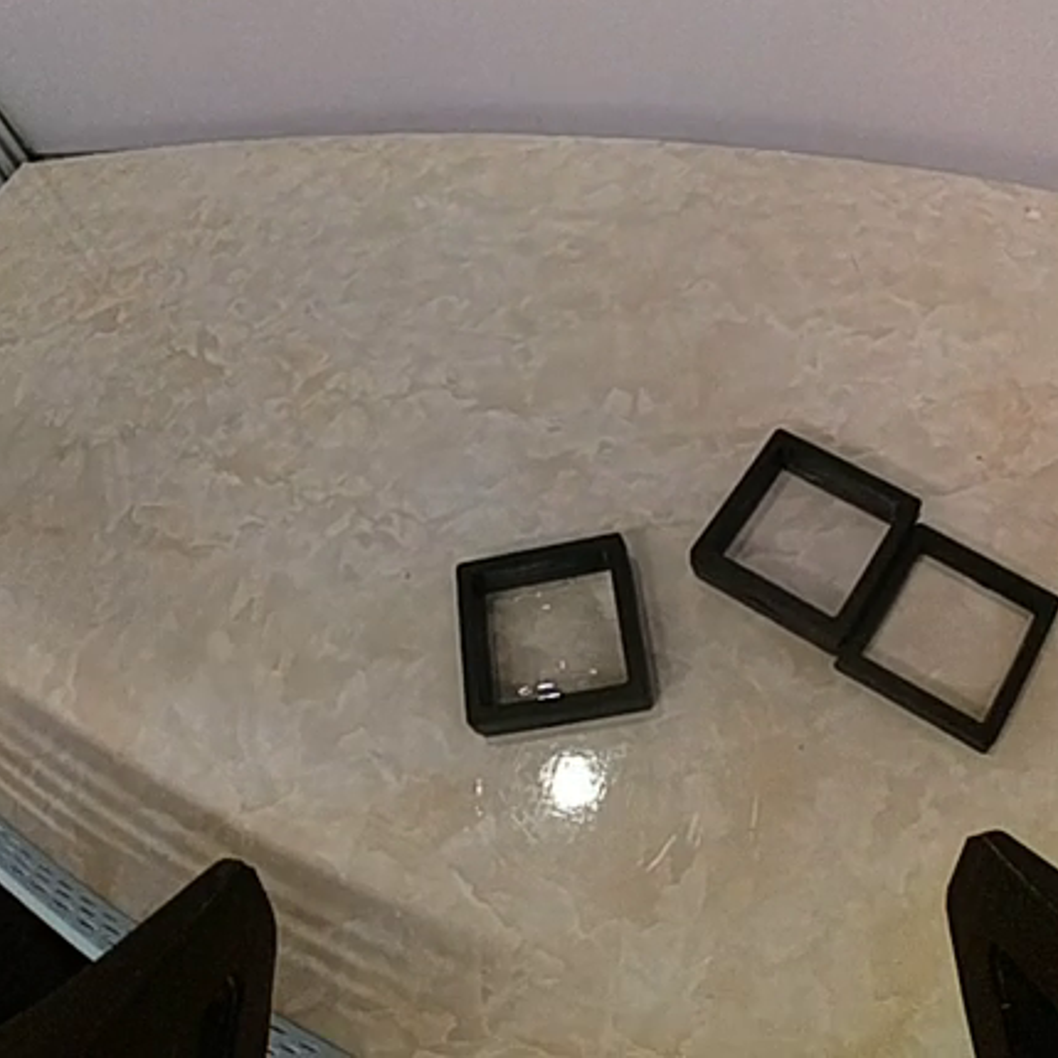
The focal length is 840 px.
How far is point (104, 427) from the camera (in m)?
0.449
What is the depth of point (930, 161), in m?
0.456
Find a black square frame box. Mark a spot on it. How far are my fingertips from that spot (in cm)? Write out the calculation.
Where the fingertips would meet: at (602, 899), depth: about 9.3 cm
Black square frame box: at (600, 553), depth: about 33.5 cm
Forward = object depth - fingertip depth = 33.5 - 9.3 = 24.2 cm
Right of the fingertips: about 0.2 cm
Down from the fingertips: about -1.8 cm
Straight-line distance = sqrt(forward^2 + right^2 + down^2) = sqrt(24.2^2 + 0.2^2 + (-1.8)^2) = 24.3 cm
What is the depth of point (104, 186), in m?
0.616
